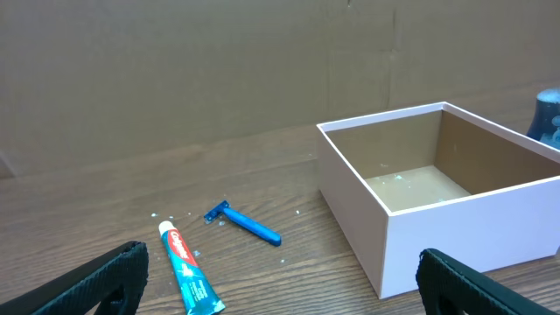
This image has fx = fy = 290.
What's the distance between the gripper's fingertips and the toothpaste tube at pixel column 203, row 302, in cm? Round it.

Approx. 21cm.

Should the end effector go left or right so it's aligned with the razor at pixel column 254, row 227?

Left.

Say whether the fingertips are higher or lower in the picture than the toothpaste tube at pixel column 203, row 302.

Higher.

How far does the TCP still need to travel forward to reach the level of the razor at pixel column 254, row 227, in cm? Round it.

Approx. 20cm.

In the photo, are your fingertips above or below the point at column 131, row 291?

Above.

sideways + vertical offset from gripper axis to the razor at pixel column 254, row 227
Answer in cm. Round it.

Left by 3cm, then down by 15cm.

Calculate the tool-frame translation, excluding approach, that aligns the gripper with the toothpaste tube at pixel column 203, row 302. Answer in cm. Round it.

Left by 7cm, then down by 17cm.

